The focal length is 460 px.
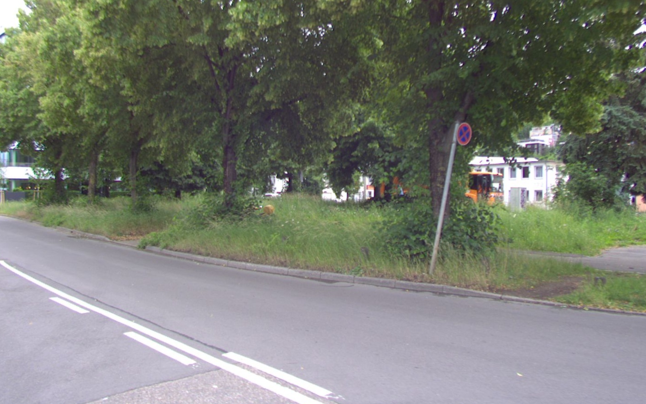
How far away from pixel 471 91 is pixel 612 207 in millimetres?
16297

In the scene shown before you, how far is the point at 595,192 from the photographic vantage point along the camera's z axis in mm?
22864

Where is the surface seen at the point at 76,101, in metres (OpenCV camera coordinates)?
(-11.09, -4.43, 20.07)

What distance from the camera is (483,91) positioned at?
31.9 ft

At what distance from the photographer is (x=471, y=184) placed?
10518 millimetres

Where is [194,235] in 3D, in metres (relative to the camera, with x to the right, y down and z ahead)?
(-4.03, 1.00, 14.21)

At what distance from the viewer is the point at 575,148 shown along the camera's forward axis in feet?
76.5

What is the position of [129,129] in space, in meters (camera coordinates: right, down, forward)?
(-8.12, -2.95, 18.81)

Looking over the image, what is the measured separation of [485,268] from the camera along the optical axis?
858 centimetres

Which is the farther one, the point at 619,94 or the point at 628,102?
the point at 628,102

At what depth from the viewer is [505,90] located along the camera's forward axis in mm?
11875

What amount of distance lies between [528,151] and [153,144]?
14.9 metres

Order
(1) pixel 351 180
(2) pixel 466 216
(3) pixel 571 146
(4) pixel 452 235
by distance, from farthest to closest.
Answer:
(1) pixel 351 180 → (3) pixel 571 146 → (2) pixel 466 216 → (4) pixel 452 235

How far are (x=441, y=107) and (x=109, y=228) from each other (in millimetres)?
15184

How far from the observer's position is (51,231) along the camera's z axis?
24852 mm

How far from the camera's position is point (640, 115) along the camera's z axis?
21.8 meters

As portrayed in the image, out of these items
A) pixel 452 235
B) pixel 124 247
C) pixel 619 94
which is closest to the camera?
pixel 452 235

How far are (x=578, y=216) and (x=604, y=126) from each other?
8.40 meters

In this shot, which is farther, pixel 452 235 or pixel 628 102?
pixel 628 102

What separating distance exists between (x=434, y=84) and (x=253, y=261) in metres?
5.93

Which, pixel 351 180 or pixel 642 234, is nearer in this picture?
pixel 642 234

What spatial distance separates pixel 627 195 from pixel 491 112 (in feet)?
50.7

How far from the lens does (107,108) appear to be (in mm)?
18906
